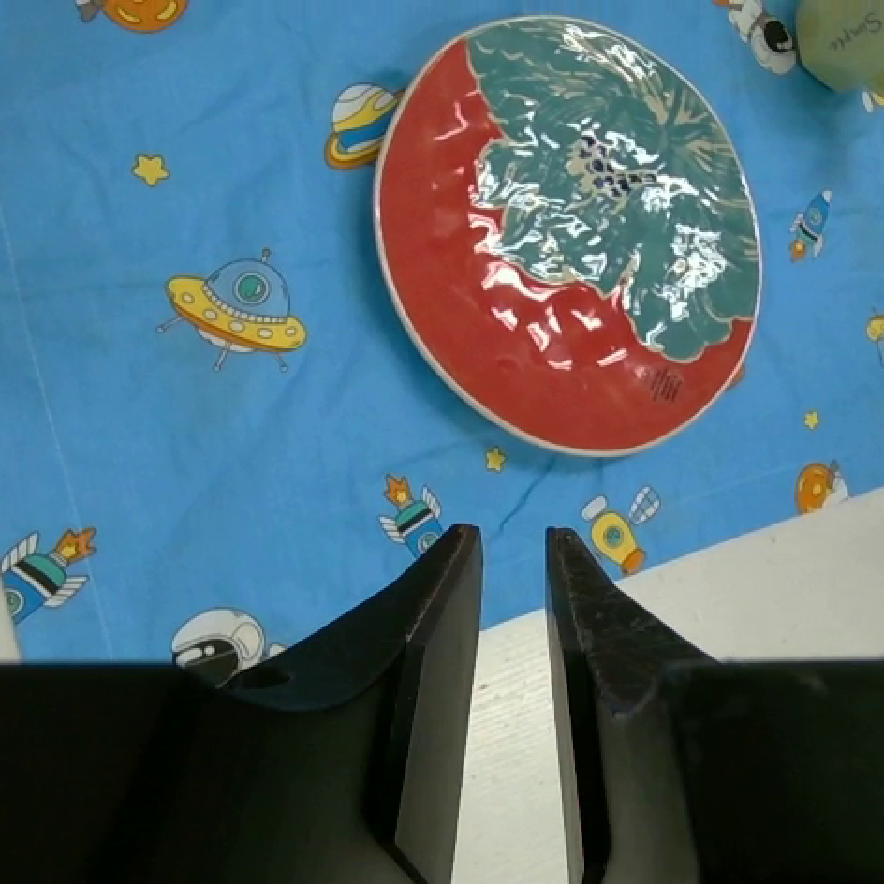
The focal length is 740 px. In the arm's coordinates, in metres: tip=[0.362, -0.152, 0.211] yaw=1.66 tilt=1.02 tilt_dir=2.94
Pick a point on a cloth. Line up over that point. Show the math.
Cloth: pixel (188, 514)
Spot straight below the gripper: (337, 525)
Gap right in the picture ≈ -0.061 m
Gap up in the picture ≈ 0.004 m
Picture right, in the arm's axes = (cos(yaw), sin(yaw)) = (cos(1.66), sin(1.66)) = (-0.089, 0.996)
Picture up, in the arm's axes = (-sin(yaw), cos(yaw)) = (-0.996, -0.089)
Move = gap right × picture right + gap up × picture up = -0.061 × (-0.089, 0.996) + 0.004 × (-0.996, -0.089) = (0.001, -0.061) m
New position = tip + move = (0.362, -0.152) + (0.001, -0.061) = (0.363, -0.213) m
Distance to move = √(0.001² + (-0.061)²) = 0.061 m
Lined up already (within 0.02 m)? 0.061 ≥ 0.02, so no
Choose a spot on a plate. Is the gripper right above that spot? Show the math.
Plate: pixel (566, 220)
Spot straight below the gripper: (337, 525)
Gap right in the picture ≈ 0.109 m
Gap up in the picture ≈ 0.152 m
Picture right, in the arm's axes = (cos(yaw), sin(yaw)) = (cos(1.66), sin(1.66)) = (-0.089, 0.996)
Picture up, in the arm's axes = (-sin(yaw), cos(yaw)) = (-0.996, -0.089)
Move = gap right × picture right + gap up × picture up = 0.109 × (-0.089, 0.996) + 0.152 × (-0.996, -0.089) = (-0.161, 0.095) m
New position = tip + move = (0.362, -0.152) + (-0.161, 0.095) = (0.201, -0.057) m
Distance to move = √((-0.161)² + 0.095²) = 0.187 m
Lined up (within 0.02 m)? 0.187 ≥ 0.02, so no
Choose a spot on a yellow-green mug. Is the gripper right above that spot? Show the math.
Yellow-green mug: pixel (858, 45)
Spot straight below the gripper: (337, 525)
Gap right in the picture ≈ 0.279 m
Gap up in the picture ≈ 0.271 m
Picture right, in the arm's axes = (cos(yaw), sin(yaw)) = (cos(1.66), sin(1.66)) = (-0.089, 0.996)
Picture up, in the arm's axes = (-sin(yaw), cos(yaw)) = (-0.996, -0.089)
Move = gap right × picture right + gap up × picture up = 0.279 × (-0.089, 0.996) + 0.271 × (-0.996, -0.089) = (-0.295, 0.254) m
New position = tip + move = (0.362, -0.152) + (-0.295, 0.254) = (0.067, 0.102) m
Distance to move = √((-0.295)² + 0.254²) = 0.389 m
Lined up (within 0.02 m)? 0.389 ≥ 0.02, so no
